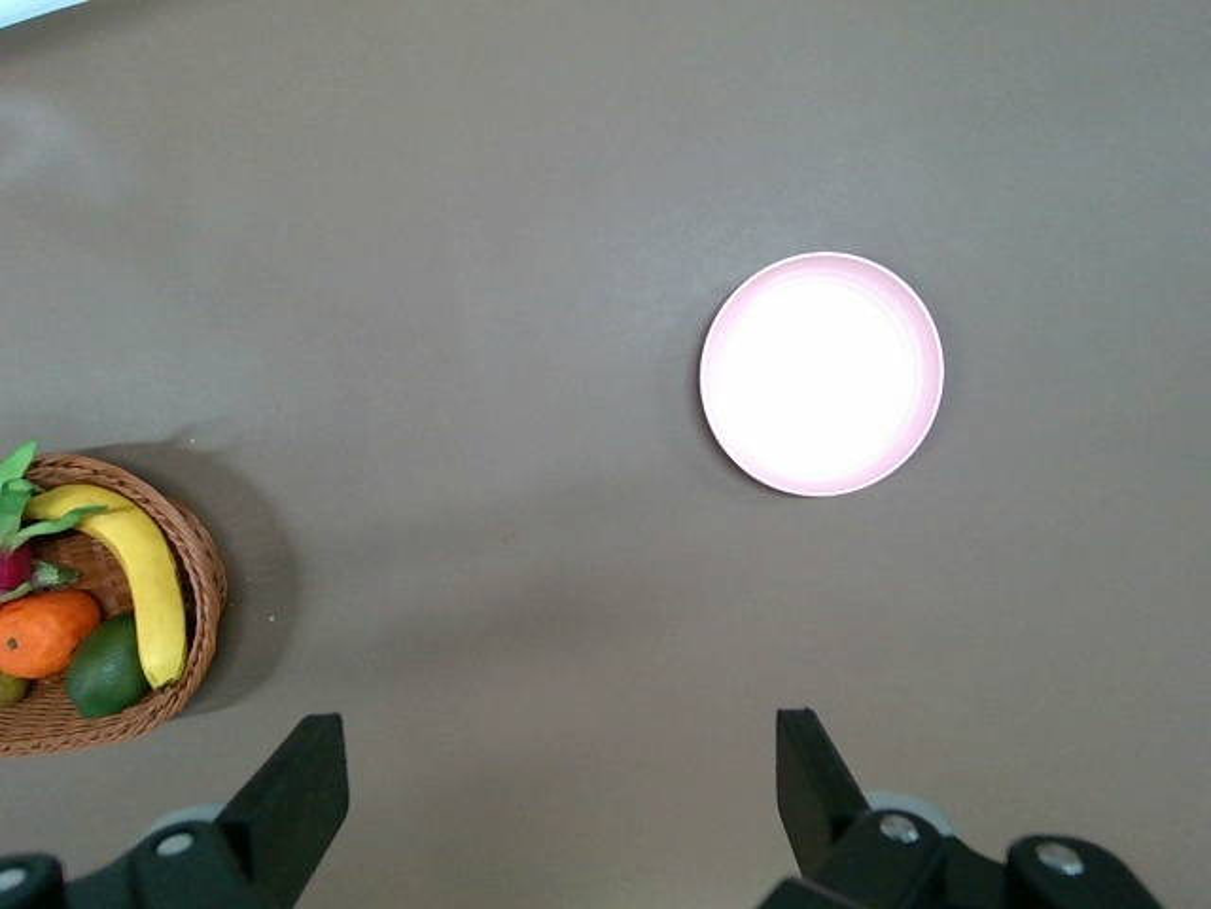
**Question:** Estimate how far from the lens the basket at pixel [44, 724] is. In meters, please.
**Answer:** 0.615

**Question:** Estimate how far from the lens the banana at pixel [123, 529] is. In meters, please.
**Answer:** 0.587

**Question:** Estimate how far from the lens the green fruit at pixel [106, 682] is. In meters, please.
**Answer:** 0.579

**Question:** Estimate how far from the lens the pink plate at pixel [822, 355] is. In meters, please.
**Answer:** 0.602

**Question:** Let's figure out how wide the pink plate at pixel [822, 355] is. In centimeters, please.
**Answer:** 19.6

